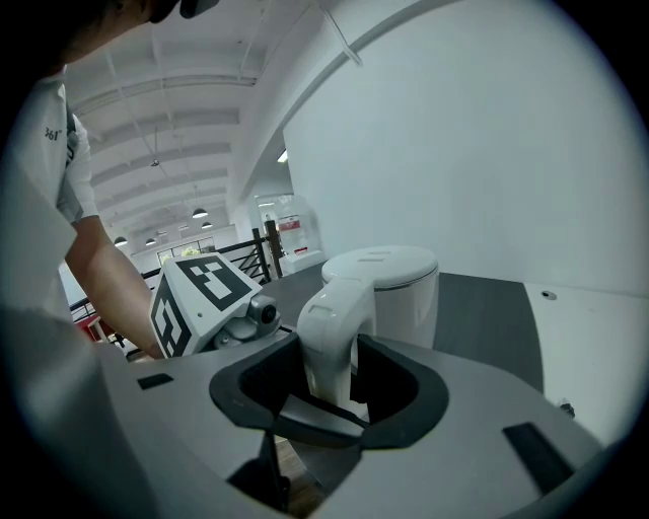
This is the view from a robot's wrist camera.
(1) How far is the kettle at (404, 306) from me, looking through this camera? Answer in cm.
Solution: 11.6 centimeters
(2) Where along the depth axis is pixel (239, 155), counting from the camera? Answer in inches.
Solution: 98.0 inches
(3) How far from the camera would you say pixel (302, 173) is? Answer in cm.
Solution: 121.0 centimeters
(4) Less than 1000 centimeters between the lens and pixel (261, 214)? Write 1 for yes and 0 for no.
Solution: 1
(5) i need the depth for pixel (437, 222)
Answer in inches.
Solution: 22.6 inches
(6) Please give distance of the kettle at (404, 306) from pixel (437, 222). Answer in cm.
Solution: 65.3 centimeters
